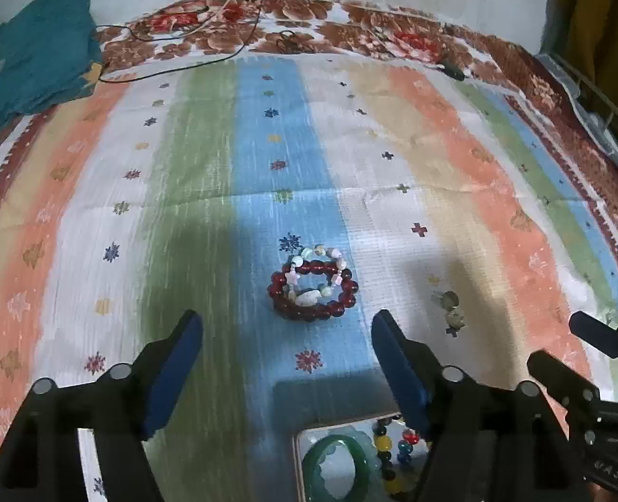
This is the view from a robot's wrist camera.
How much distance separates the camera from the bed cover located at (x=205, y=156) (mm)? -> 345 millimetres.
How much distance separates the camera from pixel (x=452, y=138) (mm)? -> 430 millimetres.
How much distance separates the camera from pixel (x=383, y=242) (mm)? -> 302 millimetres.
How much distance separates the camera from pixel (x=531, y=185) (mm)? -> 413 millimetres.
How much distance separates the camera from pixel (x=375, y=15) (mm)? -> 640 millimetres.
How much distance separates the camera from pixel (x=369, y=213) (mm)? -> 319 millimetres.
